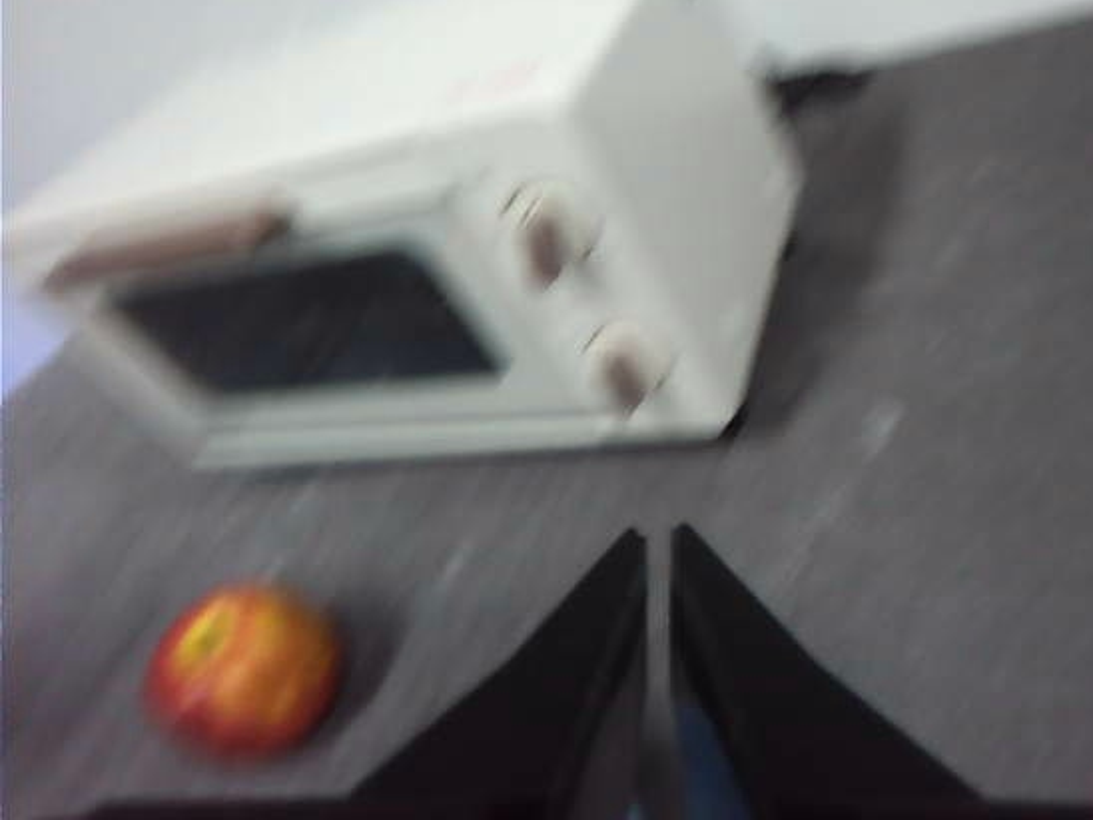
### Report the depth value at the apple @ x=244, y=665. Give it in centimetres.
About 36.9 centimetres from the camera.

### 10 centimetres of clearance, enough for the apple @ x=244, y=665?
yes

